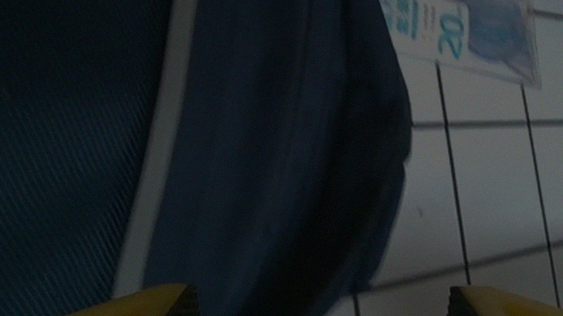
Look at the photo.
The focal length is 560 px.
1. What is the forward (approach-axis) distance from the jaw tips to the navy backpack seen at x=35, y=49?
About 10.3 centimetres.
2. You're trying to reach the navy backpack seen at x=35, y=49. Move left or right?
Hmm, left.
